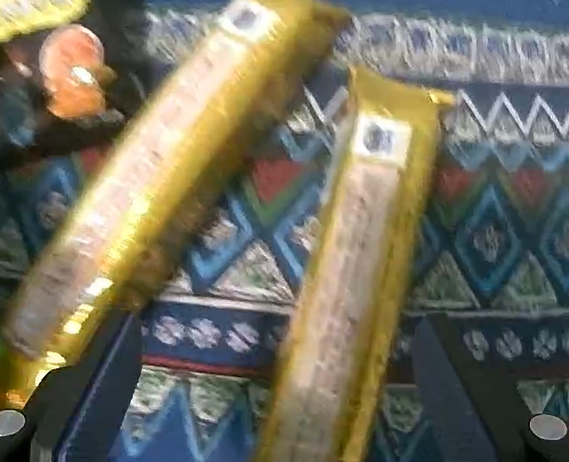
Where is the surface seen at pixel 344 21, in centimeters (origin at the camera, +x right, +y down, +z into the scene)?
(2.6, -9.0, 21.3)

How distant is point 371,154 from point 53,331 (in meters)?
0.123

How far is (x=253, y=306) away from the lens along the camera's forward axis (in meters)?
0.197

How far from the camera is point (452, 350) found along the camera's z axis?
0.315ft

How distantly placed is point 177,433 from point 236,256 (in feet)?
0.235

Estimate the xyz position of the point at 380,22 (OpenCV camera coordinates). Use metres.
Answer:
(0.043, -0.092, 0.217)

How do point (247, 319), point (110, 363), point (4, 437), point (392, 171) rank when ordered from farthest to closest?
1. point (247, 319)
2. point (392, 171)
3. point (110, 363)
4. point (4, 437)

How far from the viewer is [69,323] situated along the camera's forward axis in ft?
0.531

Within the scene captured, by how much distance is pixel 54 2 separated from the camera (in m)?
0.190

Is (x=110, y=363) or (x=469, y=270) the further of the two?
(x=469, y=270)

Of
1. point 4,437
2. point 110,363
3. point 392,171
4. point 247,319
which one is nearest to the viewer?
point 4,437

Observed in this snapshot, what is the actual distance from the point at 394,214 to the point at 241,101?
0.067 meters

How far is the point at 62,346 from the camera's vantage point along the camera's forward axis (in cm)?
16.0

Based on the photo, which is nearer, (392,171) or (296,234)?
(392,171)

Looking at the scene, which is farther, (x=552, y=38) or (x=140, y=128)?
(x=552, y=38)

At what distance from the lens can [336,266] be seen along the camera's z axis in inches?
6.54

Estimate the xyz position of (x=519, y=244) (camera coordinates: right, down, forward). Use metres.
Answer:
(0.094, 0.007, 0.197)

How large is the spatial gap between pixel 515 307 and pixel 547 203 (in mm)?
46

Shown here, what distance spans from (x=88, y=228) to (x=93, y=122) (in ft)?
0.164

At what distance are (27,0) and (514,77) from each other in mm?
218

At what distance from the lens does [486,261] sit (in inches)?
7.73

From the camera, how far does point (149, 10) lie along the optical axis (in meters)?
0.223

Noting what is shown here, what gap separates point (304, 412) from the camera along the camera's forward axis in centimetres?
15.2
